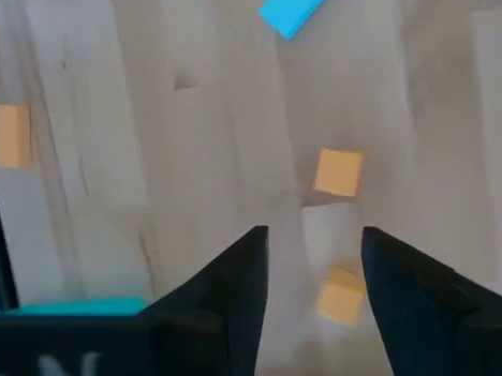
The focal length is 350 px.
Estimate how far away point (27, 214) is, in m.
0.361
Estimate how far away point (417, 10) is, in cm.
25.0
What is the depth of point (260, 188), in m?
0.298
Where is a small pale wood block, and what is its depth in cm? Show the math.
Pixel: (12, 115)
Edge pixels: (11, 106), (13, 168)
Size in pixels = sqrt((13 - 11)**2 + (168 - 106)**2) = 62 px
Physical size ~ 6.1 cm
Distance from the camera = focal length * physical size / size in pixels = 350 * 6.1 / 62 = 34.4 cm
